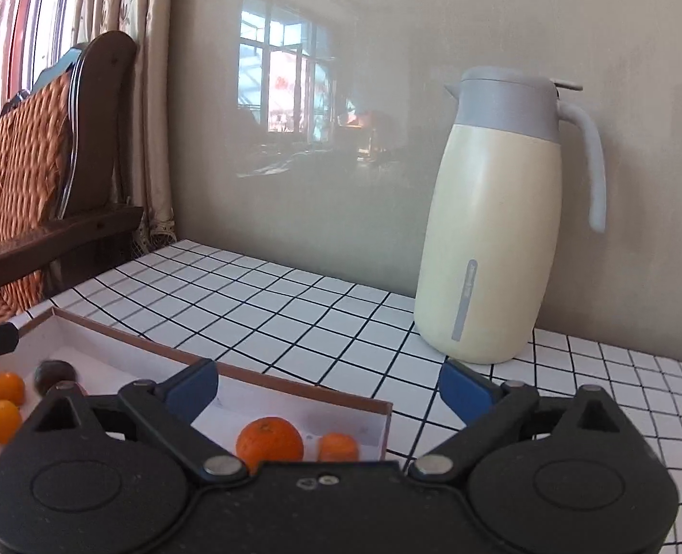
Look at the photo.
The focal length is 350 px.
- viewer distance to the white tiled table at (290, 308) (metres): 0.41
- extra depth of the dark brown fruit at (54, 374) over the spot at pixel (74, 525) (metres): 0.17
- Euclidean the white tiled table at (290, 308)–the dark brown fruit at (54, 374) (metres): 0.27
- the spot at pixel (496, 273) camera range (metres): 0.29
